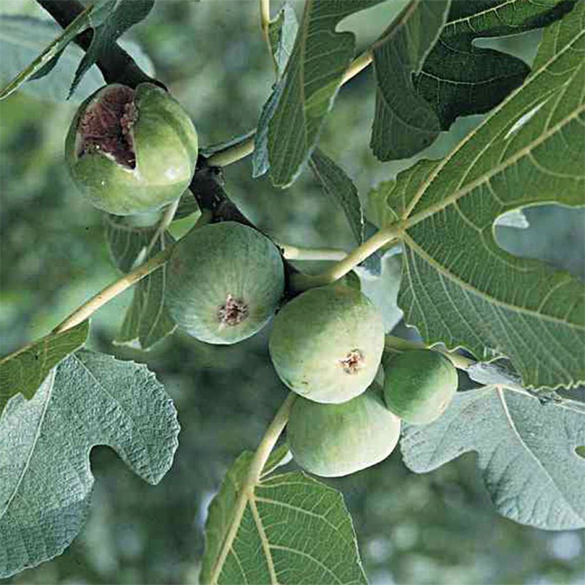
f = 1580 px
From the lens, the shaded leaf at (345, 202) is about 61.5 cm away.
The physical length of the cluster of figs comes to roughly 17.0 cm.
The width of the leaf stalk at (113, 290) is 0.5 cm.
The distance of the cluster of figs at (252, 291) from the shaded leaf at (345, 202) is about 6.3 cm.
